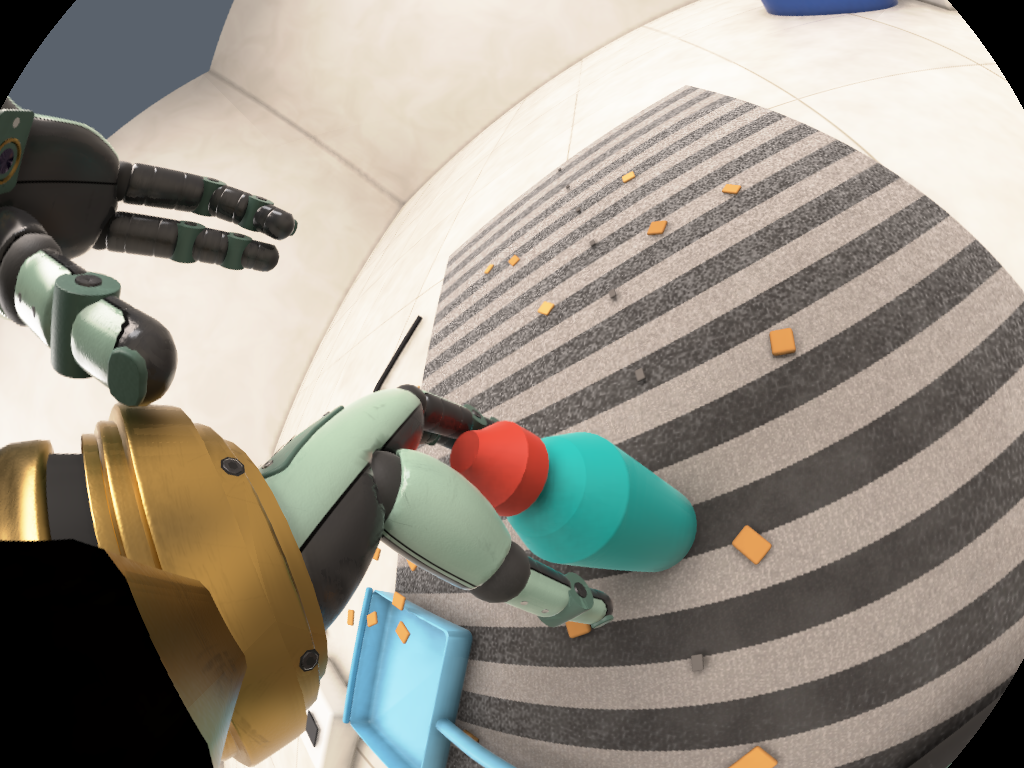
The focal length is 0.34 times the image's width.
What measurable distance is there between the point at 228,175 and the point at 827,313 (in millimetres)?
3249

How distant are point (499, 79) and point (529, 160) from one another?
5.693 ft

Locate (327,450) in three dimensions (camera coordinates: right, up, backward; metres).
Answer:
(-0.038, -0.014, -0.065)

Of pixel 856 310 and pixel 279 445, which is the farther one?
pixel 279 445

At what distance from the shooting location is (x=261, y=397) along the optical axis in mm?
1823

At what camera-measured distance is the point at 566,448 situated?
5.65 inches

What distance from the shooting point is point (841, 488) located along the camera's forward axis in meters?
0.14

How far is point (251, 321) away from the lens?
6.031 ft

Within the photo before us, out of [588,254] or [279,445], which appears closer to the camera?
[588,254]

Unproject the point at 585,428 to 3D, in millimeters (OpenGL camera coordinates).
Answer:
(69, -42, -324)

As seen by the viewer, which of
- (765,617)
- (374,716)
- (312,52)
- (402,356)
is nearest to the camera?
(765,617)

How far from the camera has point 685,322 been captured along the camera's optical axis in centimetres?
29.5

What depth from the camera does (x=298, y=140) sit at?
2.19 m

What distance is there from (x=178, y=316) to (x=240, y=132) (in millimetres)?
1735

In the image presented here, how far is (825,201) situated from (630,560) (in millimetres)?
380

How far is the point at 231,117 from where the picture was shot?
1673mm

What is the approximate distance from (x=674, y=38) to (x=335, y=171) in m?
2.84

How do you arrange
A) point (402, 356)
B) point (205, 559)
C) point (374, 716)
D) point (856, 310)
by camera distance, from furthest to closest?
point (402, 356) > point (374, 716) > point (856, 310) > point (205, 559)

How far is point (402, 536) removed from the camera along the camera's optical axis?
0.07 m

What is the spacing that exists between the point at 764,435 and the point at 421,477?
23.8 centimetres

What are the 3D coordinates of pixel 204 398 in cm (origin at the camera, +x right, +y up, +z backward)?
(-184.9, -8.7, -153.4)

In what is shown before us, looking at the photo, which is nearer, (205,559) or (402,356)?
(205,559)

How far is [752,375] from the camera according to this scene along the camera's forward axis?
0.747ft
